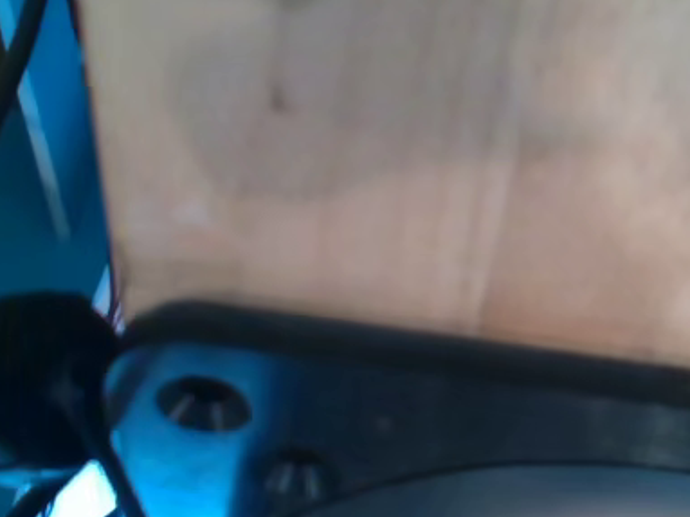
The 3D distance between point (262, 366) and point (8, 262) comes to 738mm.
Measured in 3D, the distance from point (197, 274) to point (188, 226) is 7mm.
The scene depth at point (188, 226) is 108mm.
The distance of point (440, 343) from point (370, 253) is about 14mm.
Looking through the camera, point (217, 126) is about 99mm away.
Ranking point (8, 262) and point (370, 253) by depth, the farther comes out as point (8, 262).
The estimated depth of point (197, 274) from the camera is 113mm.
In camera coordinates, point (440, 343) has a depth of 115mm.
